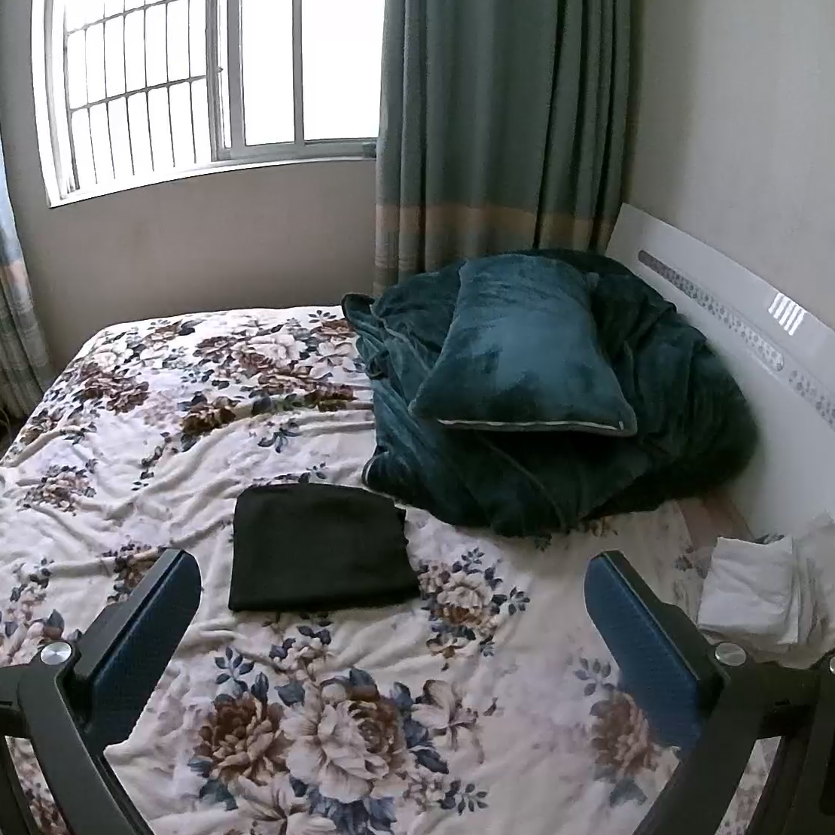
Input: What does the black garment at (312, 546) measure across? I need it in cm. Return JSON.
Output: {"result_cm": 31.6}
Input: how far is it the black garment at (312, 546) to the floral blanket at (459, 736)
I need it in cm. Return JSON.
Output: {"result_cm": 41.9}
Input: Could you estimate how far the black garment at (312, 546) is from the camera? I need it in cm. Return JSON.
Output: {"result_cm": 80.2}
